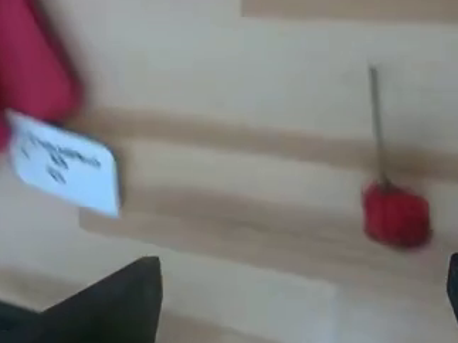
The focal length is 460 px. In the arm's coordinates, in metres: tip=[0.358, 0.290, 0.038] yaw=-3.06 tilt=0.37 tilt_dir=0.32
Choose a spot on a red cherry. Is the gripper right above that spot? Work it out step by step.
Red cherry: pixel (396, 213)
Where the gripper would land: (344, 193)
Error right in the image ≈ 0.017 m
Error up in the image ≈ 0.005 m (measured in the arm's xy plane; from this camera angle, the point appears below the landing spot)
Image right, in the arm's axes = (cos(yaw), sin(yaw)) = (cos(-3.06), sin(-3.06)) = (-0.997, -0.082)
Image up, in the arm's axes = (-sin(yaw), cos(yaw)) = (0.082, -0.997)
Move = error right × image right + error up × image up = 0.017 × (-0.997, -0.082) + 0.005 × (0.082, -0.997) = (-0.017, -0.006) m
Goal = tip + move = (0.358, 0.290) + (-0.017, -0.006) = (0.341, 0.284) m
Distance to move = √((-0.017)² + (-0.006)²) = 0.018 m
Lined up (within 0.02 m)? 0.018 < 0.02, so yes
